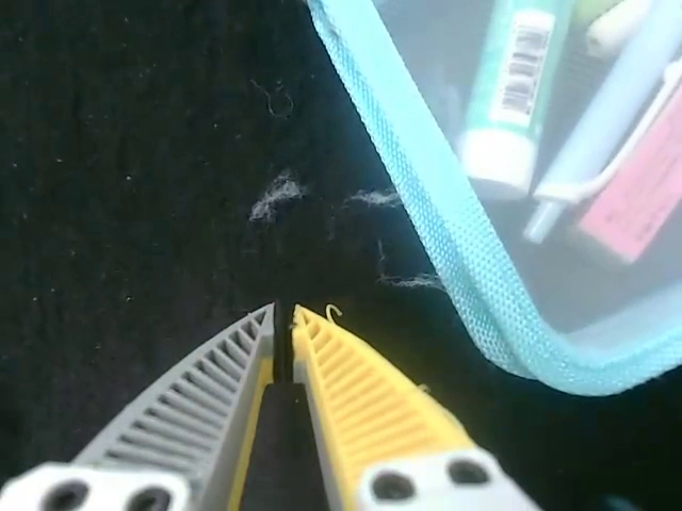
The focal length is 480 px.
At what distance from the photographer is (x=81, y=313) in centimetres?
13.1

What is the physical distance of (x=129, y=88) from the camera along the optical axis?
0.13 metres

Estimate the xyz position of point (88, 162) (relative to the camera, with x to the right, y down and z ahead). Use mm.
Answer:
(-68, -25, 131)

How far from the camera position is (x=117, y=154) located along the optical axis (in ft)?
0.43

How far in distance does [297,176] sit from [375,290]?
4.0cm

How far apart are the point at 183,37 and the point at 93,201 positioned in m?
0.05

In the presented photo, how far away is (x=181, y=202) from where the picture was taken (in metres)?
0.13

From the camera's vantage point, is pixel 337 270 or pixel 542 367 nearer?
pixel 542 367

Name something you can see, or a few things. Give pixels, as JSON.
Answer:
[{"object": "pink block", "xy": [639, 208]}, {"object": "pale pen", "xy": [629, 118]}, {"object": "tube", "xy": [512, 96]}]

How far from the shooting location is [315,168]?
5.43 inches

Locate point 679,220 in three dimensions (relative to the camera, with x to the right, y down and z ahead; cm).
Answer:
(9.5, -1.0, 13.5)

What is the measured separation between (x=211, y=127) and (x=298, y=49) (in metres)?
0.03

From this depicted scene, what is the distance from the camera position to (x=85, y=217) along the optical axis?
13.1 cm

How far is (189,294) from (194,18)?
0.07 m

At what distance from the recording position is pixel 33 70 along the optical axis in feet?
0.40

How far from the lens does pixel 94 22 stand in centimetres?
12.2

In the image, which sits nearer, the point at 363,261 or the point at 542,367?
the point at 542,367
